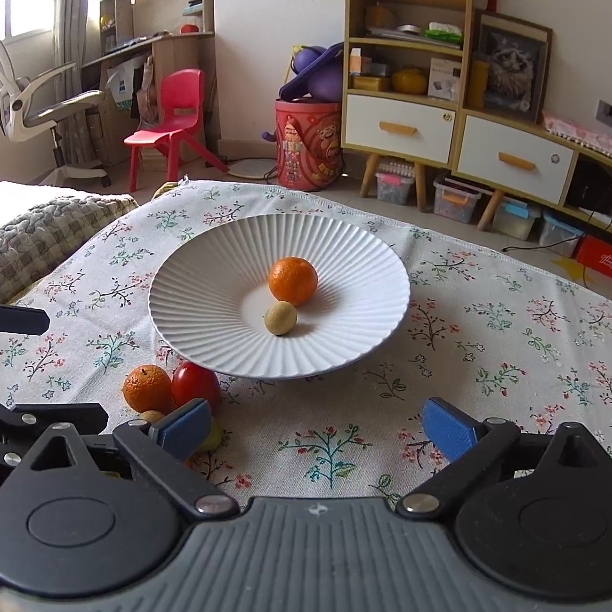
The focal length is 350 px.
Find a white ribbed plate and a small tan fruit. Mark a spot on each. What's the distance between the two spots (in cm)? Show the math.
White ribbed plate: pixel (207, 282), depth ≈ 30.0 cm
Small tan fruit: pixel (280, 318), depth ≈ 27.0 cm
Gap in the image plane ≈ 7.6 cm
Depth gap = 30.0 - 27.0 = 3.0 cm
Total distance = √(gap in the image plane² + depth gap²) = √(7.6² + 3.0²) = 8.2 cm
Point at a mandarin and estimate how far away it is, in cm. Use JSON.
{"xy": [293, 281], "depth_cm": 28.1}
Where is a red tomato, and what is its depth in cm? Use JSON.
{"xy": [196, 384], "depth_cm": 21.2}
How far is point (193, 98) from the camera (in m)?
1.172
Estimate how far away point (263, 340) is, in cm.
26.1
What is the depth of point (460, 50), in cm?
75.5
